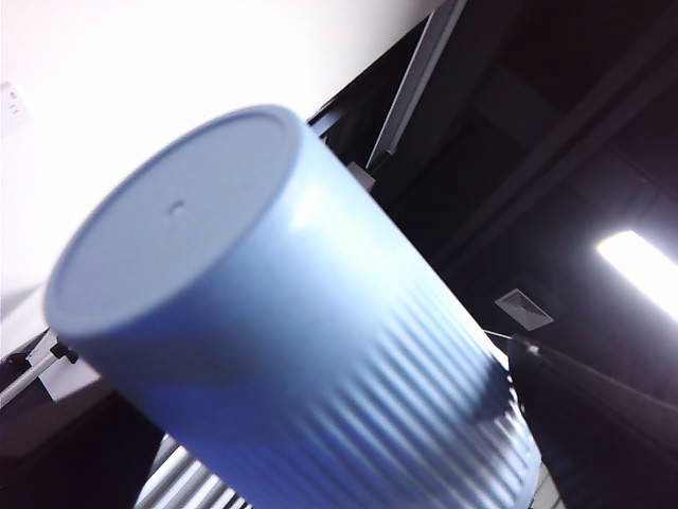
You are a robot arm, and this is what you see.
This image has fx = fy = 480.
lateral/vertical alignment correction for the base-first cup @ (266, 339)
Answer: 1.3 centimetres to the left / 3.1 centimetres up
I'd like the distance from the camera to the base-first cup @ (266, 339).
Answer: roughly 8.0 centimetres
